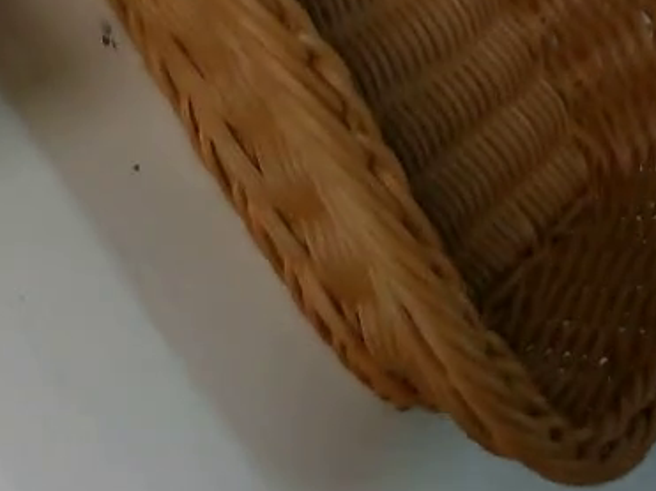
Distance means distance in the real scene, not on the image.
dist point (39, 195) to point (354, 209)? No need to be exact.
0.08 m
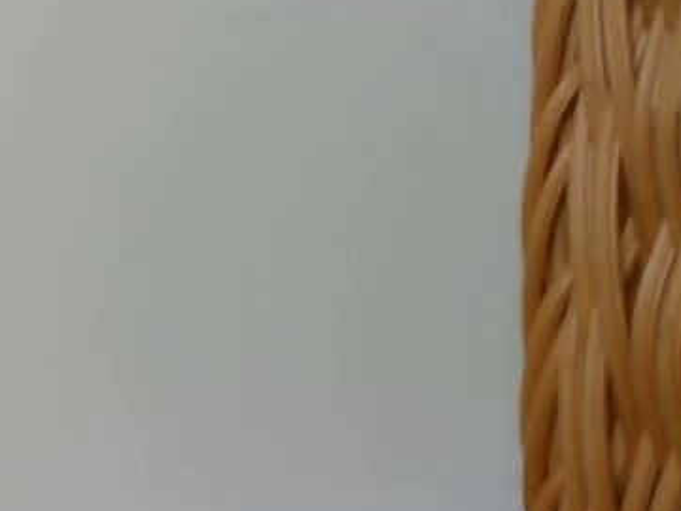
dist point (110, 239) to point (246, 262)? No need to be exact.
0.04 m
